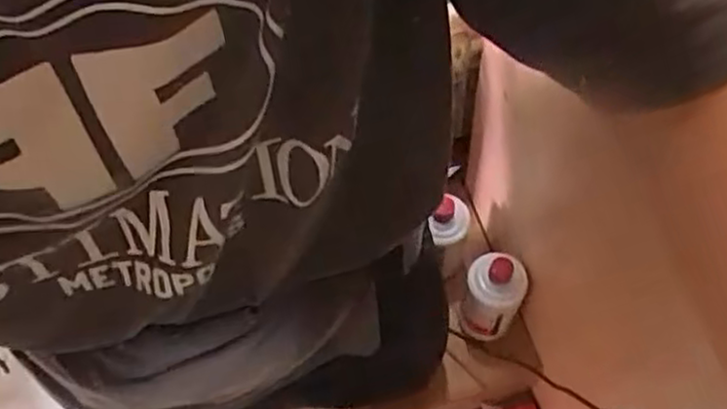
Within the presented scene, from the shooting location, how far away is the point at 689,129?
11.24 inches

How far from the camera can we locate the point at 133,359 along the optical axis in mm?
487

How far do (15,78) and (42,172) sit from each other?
0.149 ft

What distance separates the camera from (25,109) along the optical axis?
0.266 meters

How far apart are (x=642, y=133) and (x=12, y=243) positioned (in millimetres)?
273

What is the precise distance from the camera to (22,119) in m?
0.268

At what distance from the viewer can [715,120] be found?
277 mm

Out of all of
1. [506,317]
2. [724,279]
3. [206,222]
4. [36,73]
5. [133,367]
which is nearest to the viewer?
[36,73]

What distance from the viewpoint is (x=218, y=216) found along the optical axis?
0.343 m

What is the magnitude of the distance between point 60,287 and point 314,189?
0.471ft

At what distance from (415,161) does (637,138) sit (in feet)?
0.384

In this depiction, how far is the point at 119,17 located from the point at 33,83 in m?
0.040

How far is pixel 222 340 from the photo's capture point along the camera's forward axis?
0.497 meters

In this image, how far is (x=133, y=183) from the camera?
0.319m

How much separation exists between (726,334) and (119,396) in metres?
0.384

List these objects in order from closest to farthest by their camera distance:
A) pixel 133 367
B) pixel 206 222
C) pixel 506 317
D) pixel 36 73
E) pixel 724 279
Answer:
pixel 36 73 < pixel 724 279 < pixel 206 222 < pixel 133 367 < pixel 506 317

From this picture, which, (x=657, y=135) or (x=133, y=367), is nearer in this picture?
(x=657, y=135)

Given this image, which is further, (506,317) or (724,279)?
(506,317)

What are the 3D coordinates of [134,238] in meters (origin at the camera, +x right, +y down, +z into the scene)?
(-0.116, 0.017, 0.370)

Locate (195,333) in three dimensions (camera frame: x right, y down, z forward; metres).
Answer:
(-0.112, 0.086, 0.489)

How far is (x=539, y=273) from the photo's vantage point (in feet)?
2.793

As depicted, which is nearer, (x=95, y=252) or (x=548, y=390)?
(x=95, y=252)

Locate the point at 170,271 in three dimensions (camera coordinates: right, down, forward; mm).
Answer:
(-99, 34, 373)
